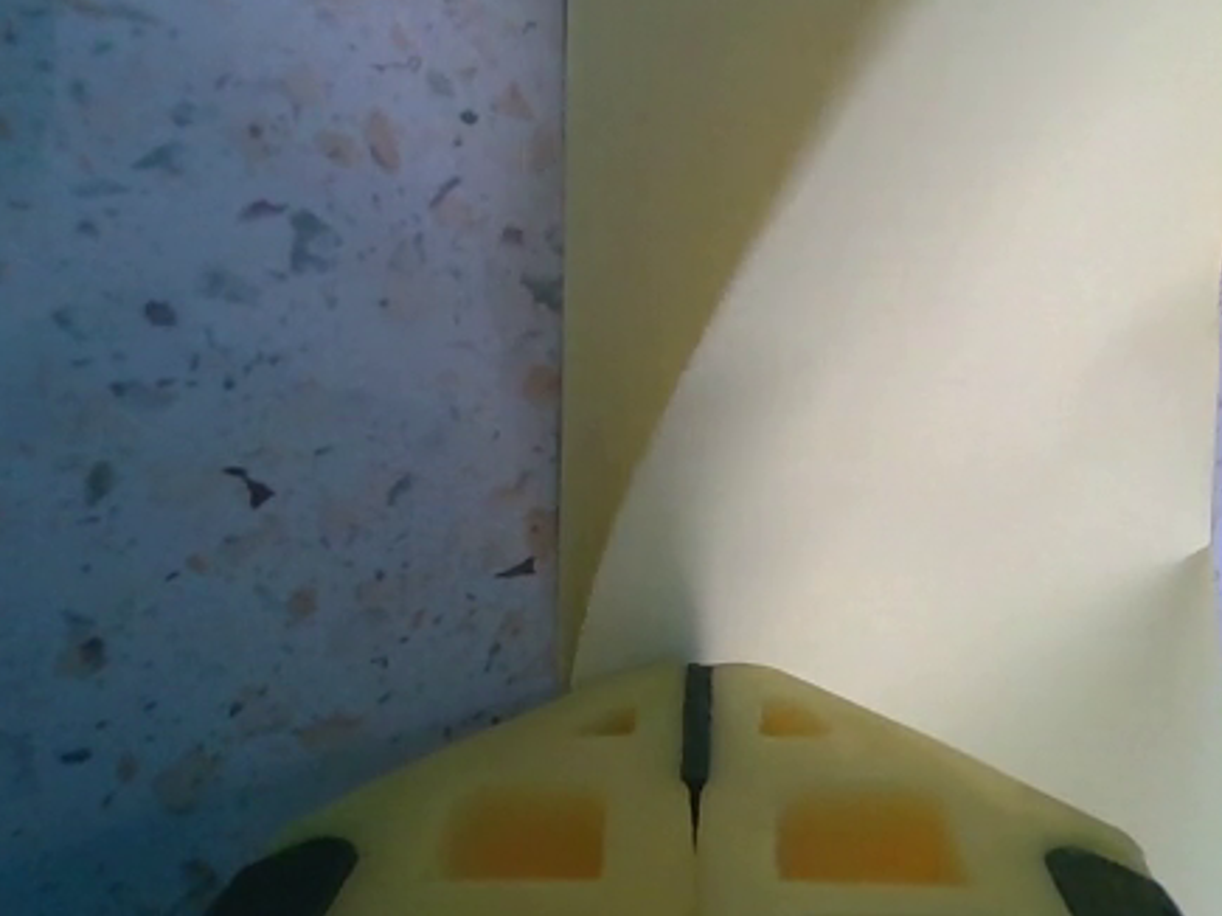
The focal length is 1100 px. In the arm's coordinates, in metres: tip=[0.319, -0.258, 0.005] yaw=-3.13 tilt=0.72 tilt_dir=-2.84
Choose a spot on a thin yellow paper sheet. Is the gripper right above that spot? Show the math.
Thin yellow paper sheet: pixel (939, 15)
Where the gripper would land: (680, 715)
Offset right in the picture ≈ 0.028 m
Offset up in the picture ≈ 0.059 m
Picture right, in the arm's axes = (cos(yaw), sin(yaw)) = (cos(-3.13), sin(-3.13)) = (-1.000, -0.012)
Picture up, in the arm's axes = (-sin(yaw), cos(yaw)) = (0.012, -1.000)
Move = offset right × picture right + offset up × picture up = 0.028 × (-1.000, -0.012) + 0.059 × (0.012, -1.000) = (-0.027, -0.059) m
New position = tip + move = (0.319, -0.258) + (-0.027, -0.059) = (0.292, -0.317) m
Distance to move = √((-0.027)² + (-0.059)²) = 0.065 m
Lined up (within 0.02 m)? 0.065 ≥ 0.02, so no
